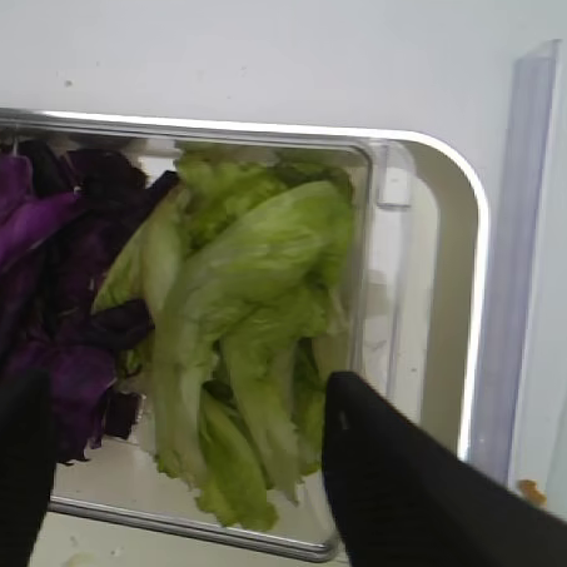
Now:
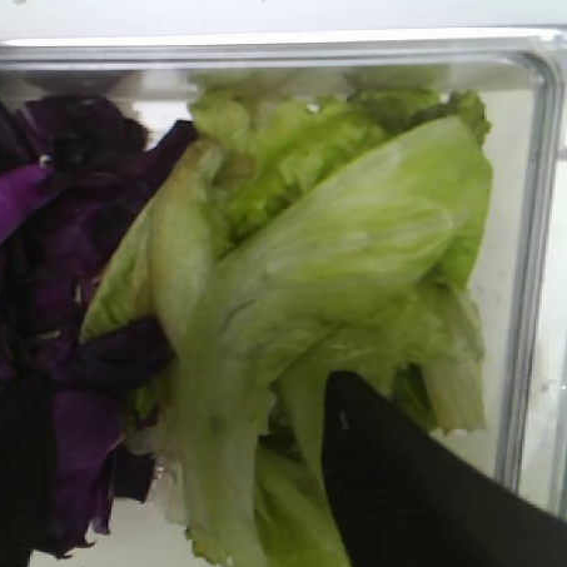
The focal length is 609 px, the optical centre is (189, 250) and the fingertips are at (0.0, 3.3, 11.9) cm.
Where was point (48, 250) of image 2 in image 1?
[73, 251]
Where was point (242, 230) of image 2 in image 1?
[199, 242]
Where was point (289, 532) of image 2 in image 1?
[222, 449]
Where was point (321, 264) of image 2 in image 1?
[242, 262]
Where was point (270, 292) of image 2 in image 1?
[213, 279]
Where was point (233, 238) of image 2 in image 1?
[193, 246]
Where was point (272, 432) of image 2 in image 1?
[213, 379]
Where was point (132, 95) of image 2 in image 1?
[138, 152]
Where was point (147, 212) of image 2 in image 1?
[141, 229]
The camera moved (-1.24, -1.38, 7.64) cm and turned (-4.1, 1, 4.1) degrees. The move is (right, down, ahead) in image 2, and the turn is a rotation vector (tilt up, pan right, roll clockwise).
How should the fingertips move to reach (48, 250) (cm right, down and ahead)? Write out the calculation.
In image 1: (73, 251)
Lens distortion: small
Without the rotation = (73, 251) rotated by (4.1, -1, -4.1) degrees = (61, 216)
Parallax in y = 216 - 250 = -34 px
Pixels from centre = 216 - 250 = -34 px
Depth = (focal length * move down - pixels from centre * move ahead) / parallax = (609 * (-1.38) - (-34) * 7.64) / (-34) = (-840.42 - (-259.76)) / (-34) = -580.66 / (-34) = 17.1 cm
Right of the camera = (x - centre x) * depth / focal length = (48 - 189) * 17.1 / 609 = -4.0 cm
Down from the camera = (y - centre y) * depth / focal length = (250 - 250) * 17.1 / 609 = 0.0 cm
From the fingertips = (right, down, depth) - fingertips = (-4.0, 0.0, 17.1) - (0.0, 3.3, 11.9) = (-4.0, -3.3, 5.2) cm
Is that point where the fingertips would close? no
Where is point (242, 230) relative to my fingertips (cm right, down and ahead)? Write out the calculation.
In image 1: (199, 242)
Lens distortion: small
Without the rotation = (199, 242) rotated by (4.1, -1, -4.1) degrees = (186, 198)
Parallax in x = 186 - 242 = -56 px
Pixels from centre = 186 - 189 = -3 px
Depth = (focal length * move right - pixels from centre * move ahead) / parallax = (609 * (-1.24) - (-3) * 7.64) / (-56) = (-755.16 - (-22.92)) / (-56) = -732.24 / (-56) = 13.1 cm
Right of the camera = (x - centre x) * depth / focal length = (242 - 189) * 13.1 / 609 = 1.1 cm
Down from the camera = (y - centre y) * depth / focal length = (230 - 250) * 13.1 / 609 = -0.4 cm
From the fingertips = (right, down, depth) - fingertips = (1.1, -0.4, 13.1) - (0.0, 3.3, 11.9) = (1.1, -3.7, 1.2) cm
Is that point where the fingertips would close? no
